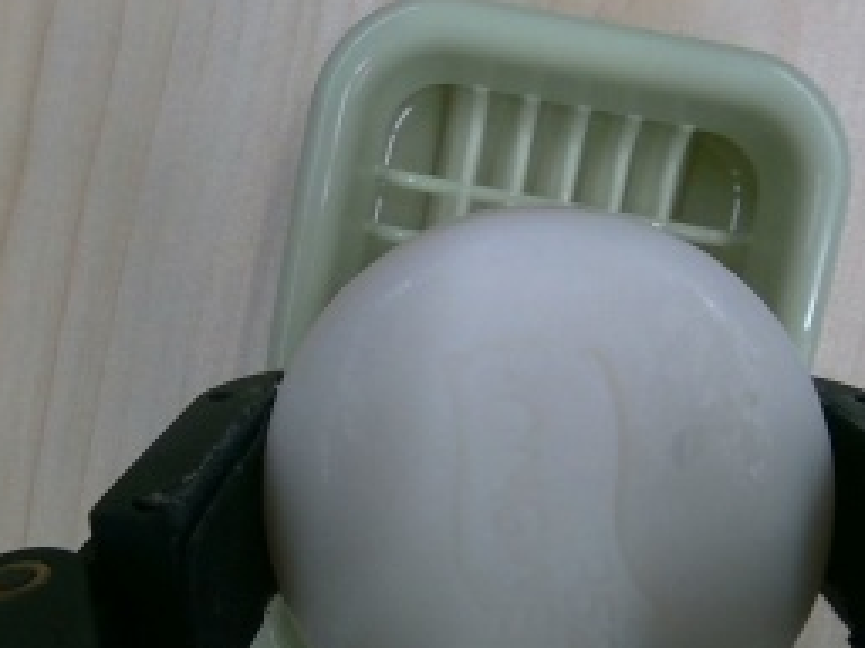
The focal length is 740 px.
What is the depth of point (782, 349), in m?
0.077
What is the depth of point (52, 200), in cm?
15.0
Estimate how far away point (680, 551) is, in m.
0.073
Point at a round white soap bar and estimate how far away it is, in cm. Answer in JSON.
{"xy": [549, 484], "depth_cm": 7.3}
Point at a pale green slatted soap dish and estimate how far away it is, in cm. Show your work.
Position in the image: (748, 123)
Edges: (300, 182), (847, 175)
Size in the image = √((847 - 300)² + (182 - 175)²) = 547 px
Actual size ≈ 8.5 cm
Depth = focal length × actual size / size in the image = 740 × 8.5 / 547 = 11.5 cm
